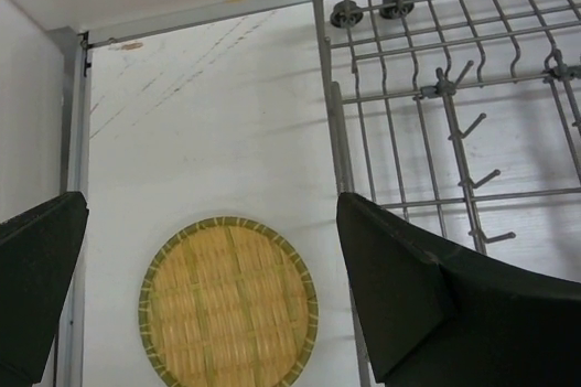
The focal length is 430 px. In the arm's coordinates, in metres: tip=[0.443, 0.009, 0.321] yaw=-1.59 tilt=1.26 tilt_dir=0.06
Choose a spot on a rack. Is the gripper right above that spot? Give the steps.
Rack: pixel (474, 27)
Spot straight below the gripper: (297, 275)
Gap right in the picture ≈ 0.195 m
Gap up in the picture ≈ 0.237 m
Picture right, in the arm's axes = (cos(yaw), sin(yaw)) = (cos(-1.59), sin(-1.59)) = (-0.019, -1.000)
Picture up, in the arm's axes = (-sin(yaw), cos(yaw)) = (1.000, -0.019)
Move = gap right * picture right + gap up * picture up = 0.195 * (-0.019, -1.000) + 0.237 * (1.000, -0.019) = (0.233, -0.200) m
Goal = tip + move = (0.443, 0.009) + (0.233, -0.200) = (0.676, -0.191) m
Length of the move = sqrt(0.233^2 + (-0.200)^2) = 0.307 m
Lined up (within 0.02 m)? 0.307 >= 0.02, so no
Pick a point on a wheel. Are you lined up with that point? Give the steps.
Wheel: pixel (400, 6)
Spot straight below the gripper: (297, 275)
Gap right in the picture ≈ 0.127 m
Gap up in the picture ≈ 0.266 m
Picture right, in the arm's axes = (cos(yaw), sin(yaw)) = (cos(-1.59), sin(-1.59)) = (-0.019, -1.000)
Picture up, in the arm's axes = (-sin(yaw), cos(yaw)) = (1.000, -0.019)
Move = gap right * picture right + gap up * picture up = 0.127 * (-0.019, -1.000) + 0.266 * (1.000, -0.019) = (0.264, -0.132) m
Goal = tip + move = (0.443, 0.009) + (0.264, -0.132) = (0.707, -0.123) m
Length of the move = sqrt(0.264^2 + (-0.132)^2) = 0.295 m
Lined up (within 0.02 m)? 0.295 >= 0.02, so no
